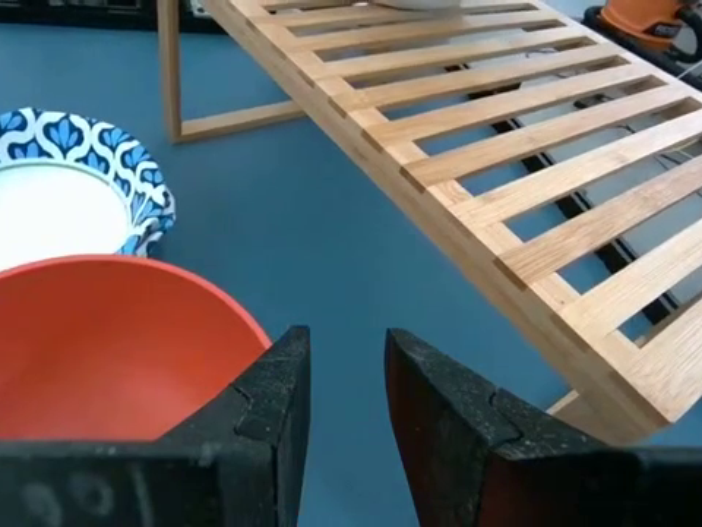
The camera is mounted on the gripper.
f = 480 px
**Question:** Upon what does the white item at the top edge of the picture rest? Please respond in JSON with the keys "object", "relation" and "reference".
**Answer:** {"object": "white item", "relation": "on", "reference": "slatted wooden rack"}

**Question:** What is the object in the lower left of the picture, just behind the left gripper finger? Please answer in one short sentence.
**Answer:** It is a red bowl.

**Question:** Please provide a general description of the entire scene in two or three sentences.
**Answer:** A slatted wooden rack stands on a blue surface, with a white item resting on top of it. To the left are a red bowl and a round dish with a blue and white patterned rim. Two dark gripper fingers extend into the foreground, and an orange and black object is partly visible in the upper right corner.

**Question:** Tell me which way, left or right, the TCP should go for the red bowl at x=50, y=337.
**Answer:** Pretty sure it's left.

